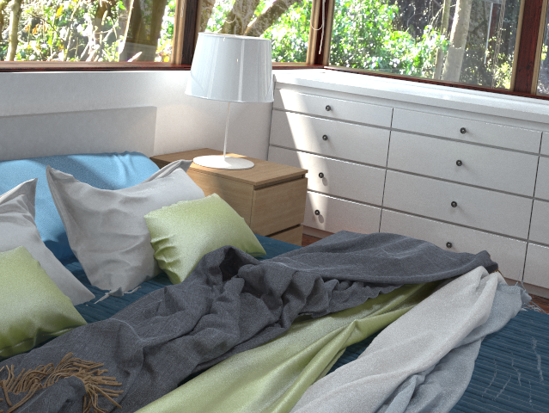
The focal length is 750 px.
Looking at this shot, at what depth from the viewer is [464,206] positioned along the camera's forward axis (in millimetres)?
3746

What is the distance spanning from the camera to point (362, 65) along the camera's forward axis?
4.70m

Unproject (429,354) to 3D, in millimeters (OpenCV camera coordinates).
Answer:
(401, 376, 1987)

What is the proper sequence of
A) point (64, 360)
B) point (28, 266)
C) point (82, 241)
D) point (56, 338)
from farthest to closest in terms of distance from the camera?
point (82, 241) → point (28, 266) → point (56, 338) → point (64, 360)

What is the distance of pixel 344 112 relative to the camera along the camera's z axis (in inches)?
159

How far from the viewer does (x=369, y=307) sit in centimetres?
233

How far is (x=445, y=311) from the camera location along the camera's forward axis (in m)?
2.40

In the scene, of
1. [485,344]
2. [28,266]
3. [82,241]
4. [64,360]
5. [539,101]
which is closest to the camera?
[64,360]

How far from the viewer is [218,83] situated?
10.5 ft

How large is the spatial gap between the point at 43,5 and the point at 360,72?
218 centimetres

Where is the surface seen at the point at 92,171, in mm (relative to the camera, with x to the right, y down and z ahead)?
(-697, -139, 2942)

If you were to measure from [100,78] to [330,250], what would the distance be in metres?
1.27

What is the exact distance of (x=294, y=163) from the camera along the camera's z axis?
426 cm

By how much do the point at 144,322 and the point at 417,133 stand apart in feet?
7.35

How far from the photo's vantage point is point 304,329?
6.91 ft

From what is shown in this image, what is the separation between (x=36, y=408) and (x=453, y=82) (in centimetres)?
340

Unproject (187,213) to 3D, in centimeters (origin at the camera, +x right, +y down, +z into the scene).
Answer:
(-30, 2, 265)

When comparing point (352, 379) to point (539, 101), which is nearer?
point (352, 379)

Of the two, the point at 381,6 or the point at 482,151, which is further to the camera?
the point at 381,6

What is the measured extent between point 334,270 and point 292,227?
3.84 ft

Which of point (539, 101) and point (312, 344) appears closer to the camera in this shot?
point (312, 344)

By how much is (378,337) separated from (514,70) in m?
2.56

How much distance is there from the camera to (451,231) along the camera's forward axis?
3808mm
